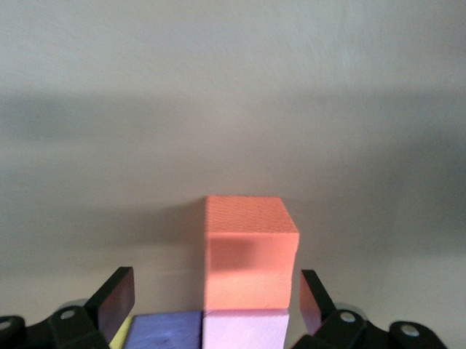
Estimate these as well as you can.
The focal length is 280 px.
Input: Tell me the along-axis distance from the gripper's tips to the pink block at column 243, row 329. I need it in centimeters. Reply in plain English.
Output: The forward offset of the pink block at column 243, row 329 from the gripper's fingertips along the gripper's pointing direction is 2.9 centimetres.
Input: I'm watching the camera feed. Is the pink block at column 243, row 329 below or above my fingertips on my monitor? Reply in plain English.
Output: In the picture, the pink block at column 243, row 329 is below the fingertips.
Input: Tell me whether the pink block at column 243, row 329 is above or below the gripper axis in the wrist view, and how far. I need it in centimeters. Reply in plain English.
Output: In the gripper's frame, the pink block at column 243, row 329 sits relative to its pointing line, up or down, at 4.7 centimetres down.
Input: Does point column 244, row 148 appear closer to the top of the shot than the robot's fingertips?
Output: Yes.
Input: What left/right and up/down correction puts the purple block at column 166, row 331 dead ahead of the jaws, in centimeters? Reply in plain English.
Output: For a straight-on approach to the purple block at column 166, row 331, shift the end effector 5.1 centimetres to the left and 8.3 centimetres down.
